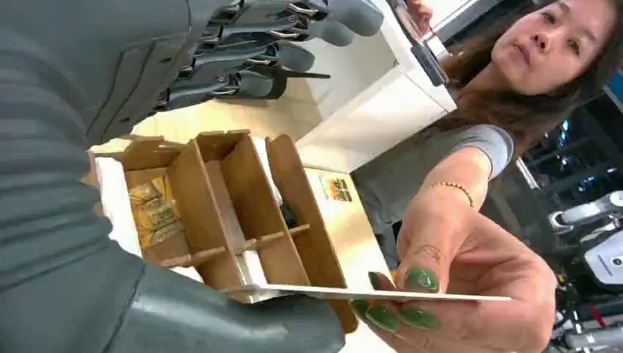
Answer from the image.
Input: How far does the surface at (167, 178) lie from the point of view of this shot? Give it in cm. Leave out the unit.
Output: 29.1
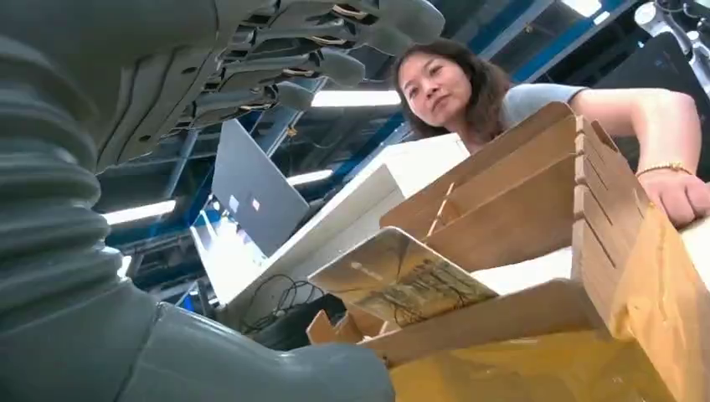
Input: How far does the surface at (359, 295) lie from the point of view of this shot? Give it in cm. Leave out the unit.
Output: 13.9
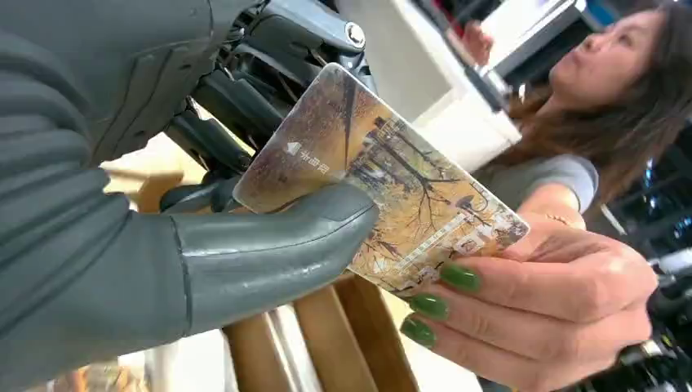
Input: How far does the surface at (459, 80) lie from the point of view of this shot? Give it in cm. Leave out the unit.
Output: 35.1
